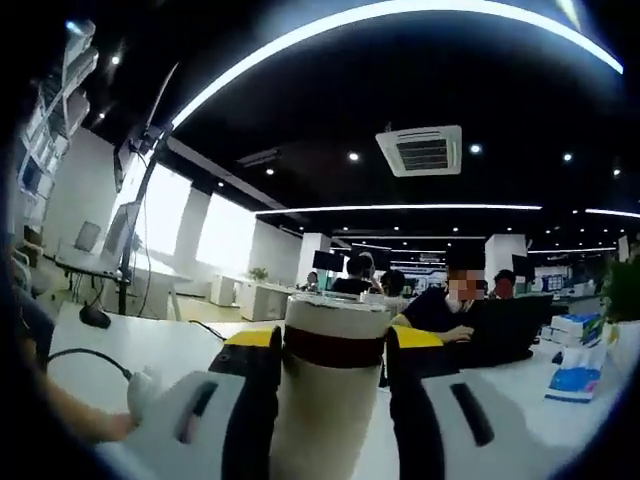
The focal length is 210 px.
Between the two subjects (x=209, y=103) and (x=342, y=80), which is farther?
(x=209, y=103)

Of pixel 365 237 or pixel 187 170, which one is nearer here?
pixel 187 170

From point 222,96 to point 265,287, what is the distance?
3211 mm

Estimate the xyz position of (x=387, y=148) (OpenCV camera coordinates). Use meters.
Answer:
(0.663, -1.008, 2.326)

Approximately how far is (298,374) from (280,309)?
4.223 m

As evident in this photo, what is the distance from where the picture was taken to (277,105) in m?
2.297

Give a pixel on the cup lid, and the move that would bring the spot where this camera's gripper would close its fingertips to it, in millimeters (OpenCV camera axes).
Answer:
(338,318), offset (-8, -18, -41)

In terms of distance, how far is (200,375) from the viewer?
52 mm

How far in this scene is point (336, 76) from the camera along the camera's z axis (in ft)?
5.843

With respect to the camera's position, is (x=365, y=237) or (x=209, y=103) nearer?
(x=209, y=103)

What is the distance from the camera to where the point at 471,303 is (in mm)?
831

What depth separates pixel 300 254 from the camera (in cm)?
664.8

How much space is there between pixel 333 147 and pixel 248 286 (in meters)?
2.882

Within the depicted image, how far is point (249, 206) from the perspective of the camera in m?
5.427

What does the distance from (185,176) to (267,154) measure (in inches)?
84.14

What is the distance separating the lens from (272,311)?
3.768 m

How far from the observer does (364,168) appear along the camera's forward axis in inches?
134.08

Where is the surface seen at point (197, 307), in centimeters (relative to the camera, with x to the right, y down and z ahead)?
(-247.7, 137.9, 313.4)
